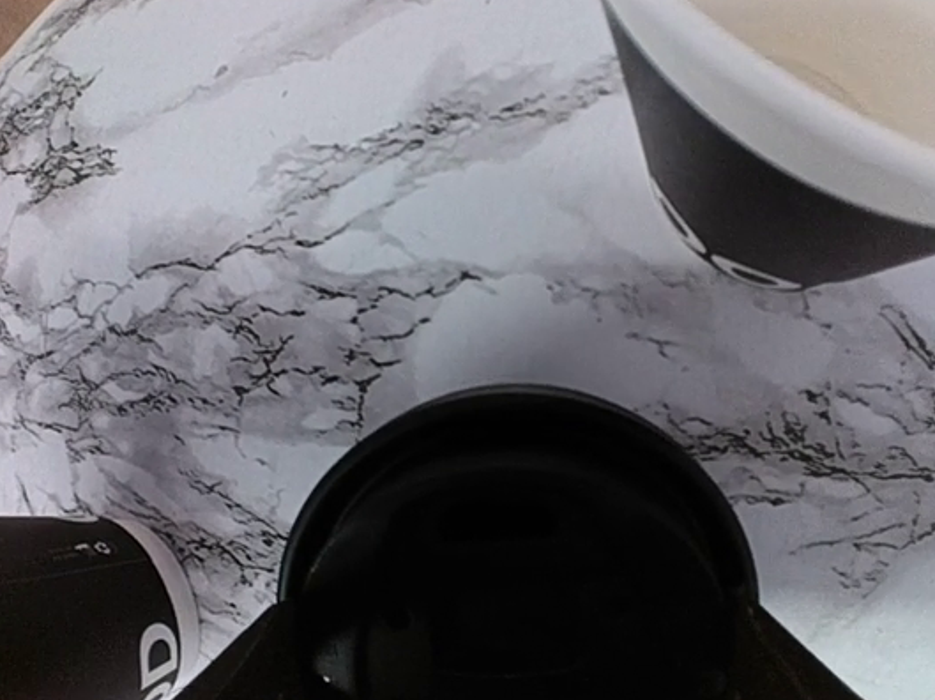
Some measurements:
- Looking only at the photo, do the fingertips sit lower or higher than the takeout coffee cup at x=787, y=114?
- lower
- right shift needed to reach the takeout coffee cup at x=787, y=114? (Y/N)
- Y
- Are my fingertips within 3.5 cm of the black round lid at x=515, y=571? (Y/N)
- Y
